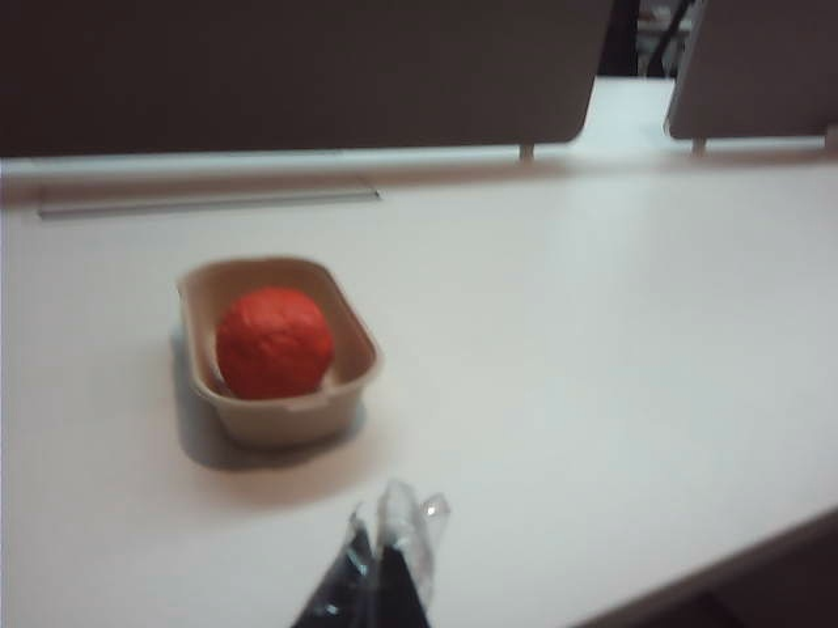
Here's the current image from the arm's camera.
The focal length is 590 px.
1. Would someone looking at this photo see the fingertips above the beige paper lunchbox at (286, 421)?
no
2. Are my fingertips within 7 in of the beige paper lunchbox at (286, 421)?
no
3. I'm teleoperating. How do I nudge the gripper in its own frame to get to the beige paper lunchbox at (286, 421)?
left by 3.0 in, down by 5.5 in and forward by 8.1 in
